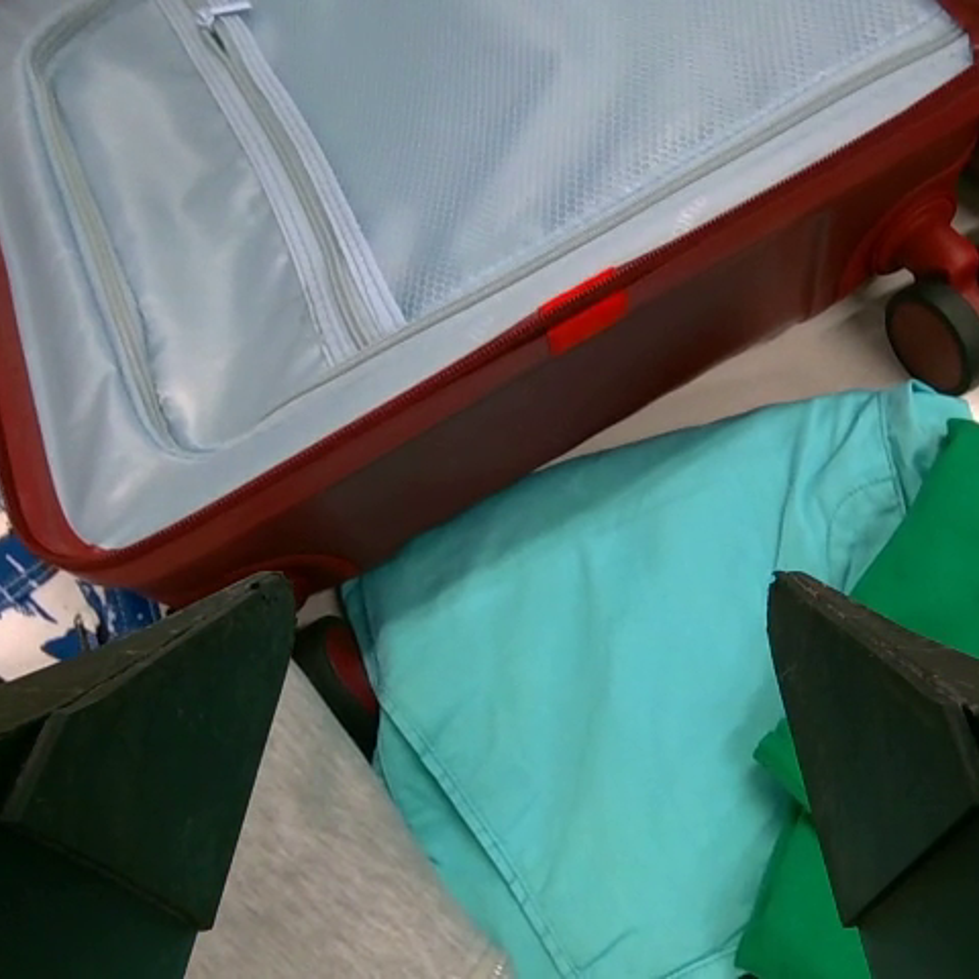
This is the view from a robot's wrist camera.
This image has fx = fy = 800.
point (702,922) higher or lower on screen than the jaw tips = Lower
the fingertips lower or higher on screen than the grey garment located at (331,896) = Higher
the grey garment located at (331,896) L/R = Left
